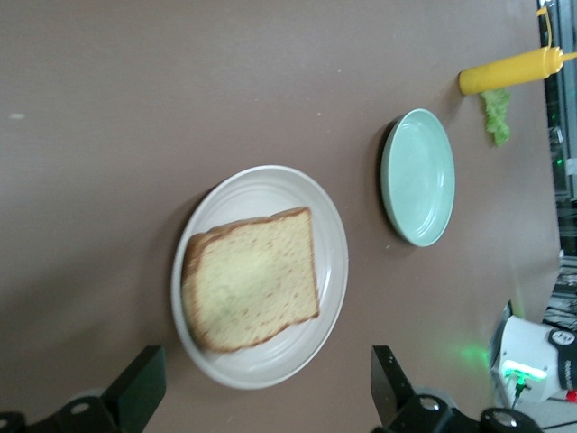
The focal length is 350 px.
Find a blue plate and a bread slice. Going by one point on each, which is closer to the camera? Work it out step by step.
Blue plate: pixel (417, 167), depth ≈ 54.0 cm
Bread slice: pixel (249, 277), depth ≈ 31.1 cm
Comparison: 31.1 < 54.0
Closer to the camera: bread slice
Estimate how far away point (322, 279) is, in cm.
38.2
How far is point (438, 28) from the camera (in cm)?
60.0
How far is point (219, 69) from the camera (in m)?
0.309
